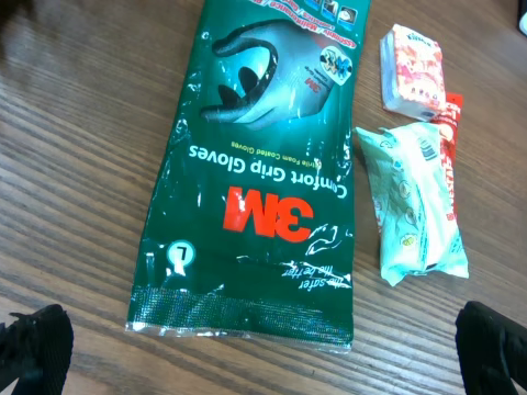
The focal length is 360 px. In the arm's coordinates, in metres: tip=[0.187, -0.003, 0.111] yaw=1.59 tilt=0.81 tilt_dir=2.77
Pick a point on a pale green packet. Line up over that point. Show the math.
Pale green packet: at (421, 239)
Going straight down, the gripper lands at: (191, 309)
Offset right in the picture ≈ 0.149 m
Offset up in the picture ≈ 0.047 m
Picture right, in the arm's axes = (cos(yaw), sin(yaw)) = (cos(1.59), sin(1.59)) = (-0.019, 1.000)
Picture up, in the arm's axes = (-sin(yaw), cos(yaw)) = (-1.000, -0.019)
Move = offset right × picture right + offset up × picture up = 0.149 × (-0.019, 1.000) + 0.047 × (-1.000, -0.019) = (-0.050, 0.148) m
Target = tip + move = (0.187, -0.003) + (-0.050, 0.148) = (0.137, 0.145) m
Distance to move = √((-0.050)² + 0.148²) = 0.156 m
Lined up before moving (within 0.02 m)? 0.156 ≥ 0.02, so no
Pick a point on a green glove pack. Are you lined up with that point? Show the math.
Green glove pack: at (243, 272)
Going straight down, the gripper lands at: (191, 309)
Offset right in the picture ≈ 0.029 m
Offset up in the picture ≈ 0.022 m
Picture right, in the arm's axes = (cos(yaw), sin(yaw)) = (cos(1.59), sin(1.59)) = (-0.019, 1.000)
Picture up, in the arm's axes = (-sin(yaw), cos(yaw)) = (-1.000, -0.019)
Move = offset right × picture right + offset up × picture up = 0.029 × (-0.019, 1.000) + 0.022 × (-1.000, -0.019) = (-0.023, 0.029) m
Target = tip + move = (0.187, -0.003) + (-0.023, 0.029) = (0.164, 0.026) m
Distance to move = √((-0.023)² + 0.029²) = 0.037 m
Lined up (within 0.02 m)? 0.037 ≥ 0.02, so no
